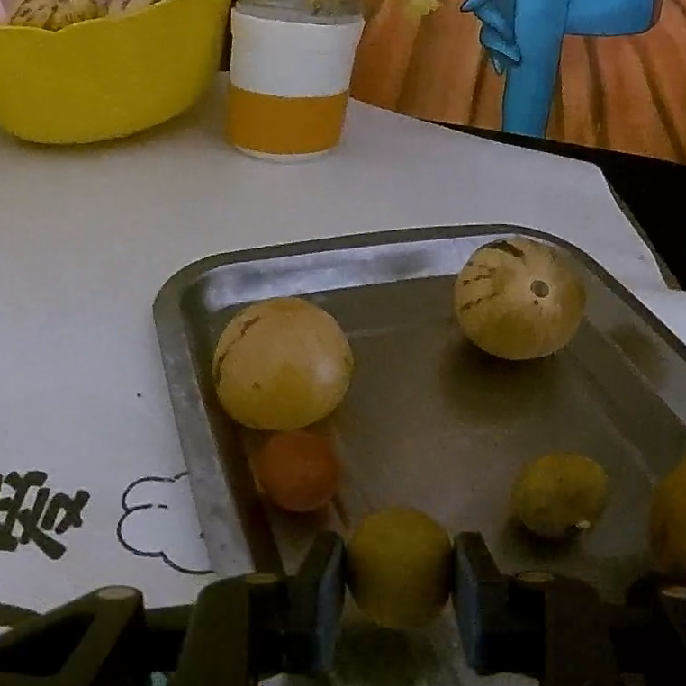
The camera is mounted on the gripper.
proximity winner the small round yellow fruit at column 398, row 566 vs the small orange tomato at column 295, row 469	the small round yellow fruit
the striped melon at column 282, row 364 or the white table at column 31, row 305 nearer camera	the striped melon
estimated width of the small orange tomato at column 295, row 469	2.6 centimetres
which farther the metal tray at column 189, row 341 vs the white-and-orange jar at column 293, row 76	the white-and-orange jar
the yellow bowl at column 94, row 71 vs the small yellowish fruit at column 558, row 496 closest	the small yellowish fruit
